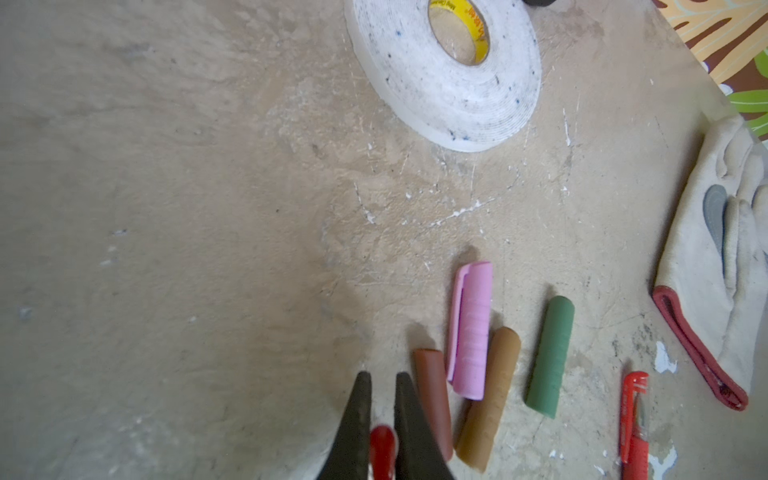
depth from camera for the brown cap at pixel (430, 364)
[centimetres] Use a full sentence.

In camera coordinates, the brown cap at pixel (430, 364) has a depth of 11.0cm.

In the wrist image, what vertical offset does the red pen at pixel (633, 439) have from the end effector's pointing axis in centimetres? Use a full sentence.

The up/down offset of the red pen at pixel (633, 439) from the tool axis, in the gripper's own frame, is 8.5cm down.

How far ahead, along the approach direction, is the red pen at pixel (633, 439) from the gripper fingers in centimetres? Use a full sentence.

Along the tool axis, the red pen at pixel (633, 439) sits beyond the tool tip by 3.0cm.

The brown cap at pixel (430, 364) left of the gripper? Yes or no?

No.

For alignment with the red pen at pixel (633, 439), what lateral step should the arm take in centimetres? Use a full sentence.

In the left-right direction, the red pen at pixel (633, 439) is displaced from the claw by 15.1cm right.

